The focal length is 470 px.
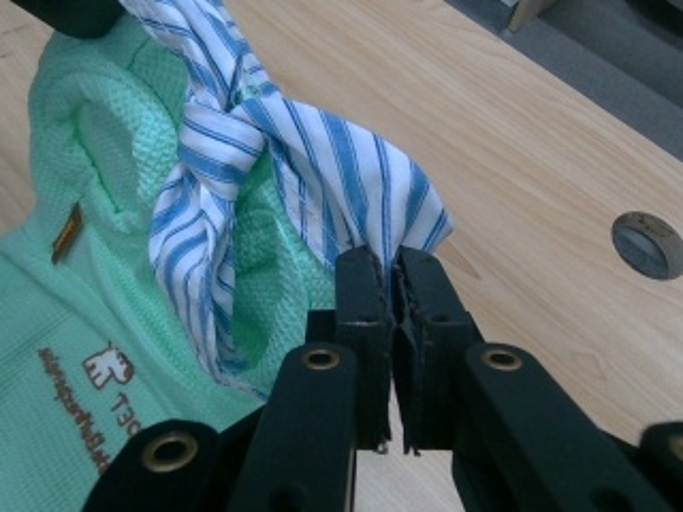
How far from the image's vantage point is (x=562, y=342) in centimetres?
24.9

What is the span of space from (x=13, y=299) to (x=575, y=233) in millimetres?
310

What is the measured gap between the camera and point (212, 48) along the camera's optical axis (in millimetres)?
102

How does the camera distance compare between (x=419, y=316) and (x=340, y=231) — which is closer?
(x=419, y=316)

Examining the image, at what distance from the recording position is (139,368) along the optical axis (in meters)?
0.197

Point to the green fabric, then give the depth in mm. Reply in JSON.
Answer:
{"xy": [107, 139], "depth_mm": 149}

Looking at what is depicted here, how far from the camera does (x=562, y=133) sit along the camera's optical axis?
324 mm

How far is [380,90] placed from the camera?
326 mm

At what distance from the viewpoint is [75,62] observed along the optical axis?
0.453 feet

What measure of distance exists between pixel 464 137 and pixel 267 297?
24.0cm

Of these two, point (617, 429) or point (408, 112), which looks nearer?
point (617, 429)

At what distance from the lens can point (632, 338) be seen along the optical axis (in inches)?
9.99

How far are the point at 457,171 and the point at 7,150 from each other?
273mm

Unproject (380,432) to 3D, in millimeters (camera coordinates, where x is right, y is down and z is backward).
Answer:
(6, 29, -76)

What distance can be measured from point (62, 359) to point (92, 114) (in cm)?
12.0

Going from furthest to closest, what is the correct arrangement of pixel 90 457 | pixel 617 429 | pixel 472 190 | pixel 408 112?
pixel 408 112 > pixel 472 190 > pixel 617 429 > pixel 90 457

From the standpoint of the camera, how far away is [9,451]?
0.639 feet

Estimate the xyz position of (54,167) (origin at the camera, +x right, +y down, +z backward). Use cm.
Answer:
(-10.7, -3.3, -17.2)
